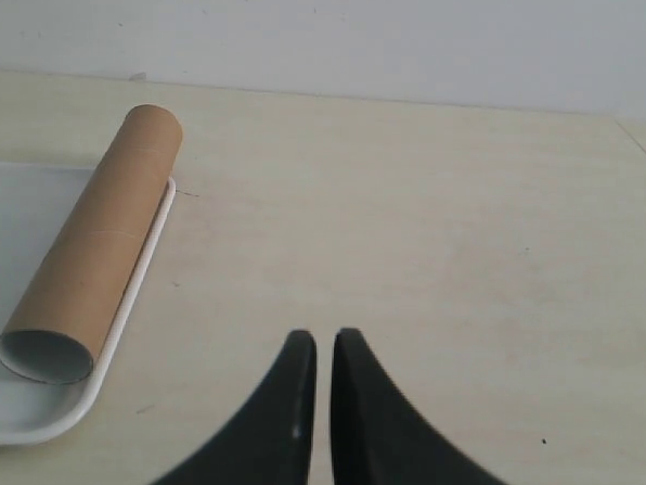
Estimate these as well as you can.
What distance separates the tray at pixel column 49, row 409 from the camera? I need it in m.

0.293 m.

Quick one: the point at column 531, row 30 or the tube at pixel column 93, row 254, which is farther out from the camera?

the point at column 531, row 30

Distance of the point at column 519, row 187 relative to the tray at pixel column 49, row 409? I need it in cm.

About 42.0 cm, straight-line.

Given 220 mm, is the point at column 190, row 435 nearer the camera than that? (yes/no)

No

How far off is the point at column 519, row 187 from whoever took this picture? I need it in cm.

It's roughly 50.6 cm from the lens.

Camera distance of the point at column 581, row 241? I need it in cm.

The camera is 44.2 cm from the point at column 581, row 241.

